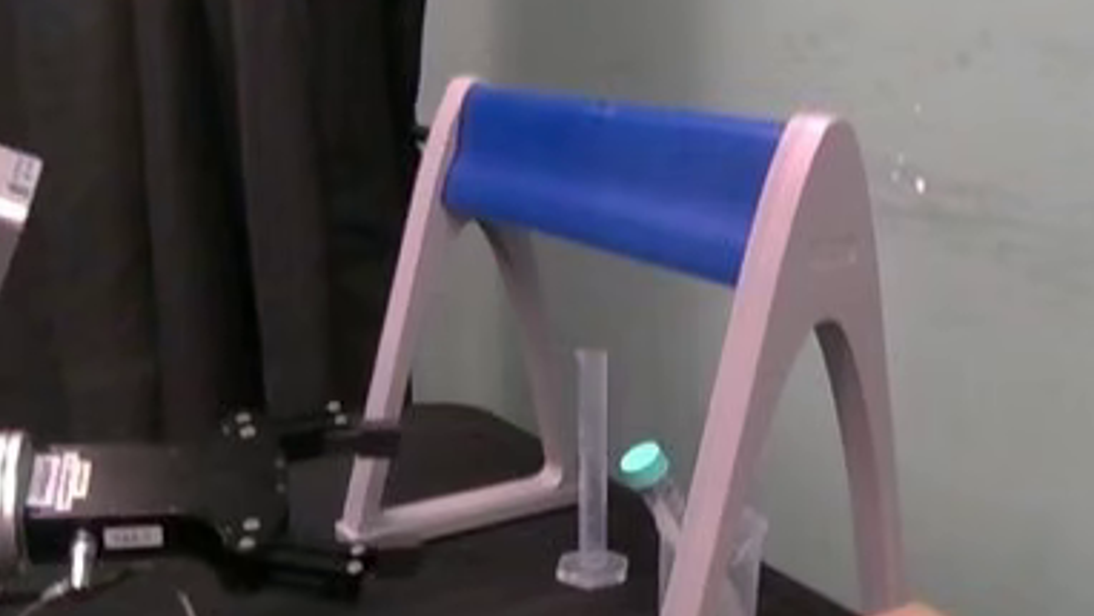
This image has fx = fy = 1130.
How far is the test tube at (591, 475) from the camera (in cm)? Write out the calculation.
True span ≈ 13.8 cm
Edge pixels: (591, 350), (591, 588)
Apparent span = 588 - 350 = 238 px
Distance from the camera = focal length × true span / apparent span = 1130 × 13.8 / 238 = 65.5 cm
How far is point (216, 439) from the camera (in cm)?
47.7
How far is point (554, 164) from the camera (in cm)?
56.6
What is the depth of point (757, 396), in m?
0.442
